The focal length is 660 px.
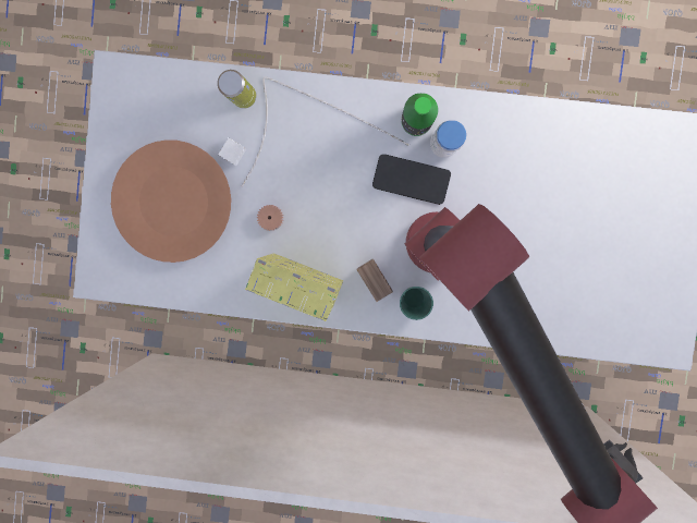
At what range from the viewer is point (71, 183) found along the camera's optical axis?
203.5 centimetres

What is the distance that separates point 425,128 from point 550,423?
607 millimetres

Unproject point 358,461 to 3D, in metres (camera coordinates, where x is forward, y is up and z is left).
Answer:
(1.340, -0.408, -0.021)

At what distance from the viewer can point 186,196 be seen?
140.6cm

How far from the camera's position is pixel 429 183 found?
1379 millimetres

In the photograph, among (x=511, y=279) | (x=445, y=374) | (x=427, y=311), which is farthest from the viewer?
(x=445, y=374)

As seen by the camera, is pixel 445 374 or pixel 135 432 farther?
pixel 445 374

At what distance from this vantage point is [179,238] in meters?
1.41

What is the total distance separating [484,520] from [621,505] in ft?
0.79

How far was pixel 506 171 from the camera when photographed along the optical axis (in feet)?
4.52

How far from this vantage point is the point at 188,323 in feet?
6.72

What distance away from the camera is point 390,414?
66.59 inches

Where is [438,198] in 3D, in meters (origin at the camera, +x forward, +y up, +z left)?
(1.380, 0.132, -0.189)

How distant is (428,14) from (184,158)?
0.96 meters

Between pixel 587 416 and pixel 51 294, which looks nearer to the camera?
pixel 587 416

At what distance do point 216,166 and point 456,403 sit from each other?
3.202ft

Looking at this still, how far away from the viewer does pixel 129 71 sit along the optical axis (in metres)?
1.40
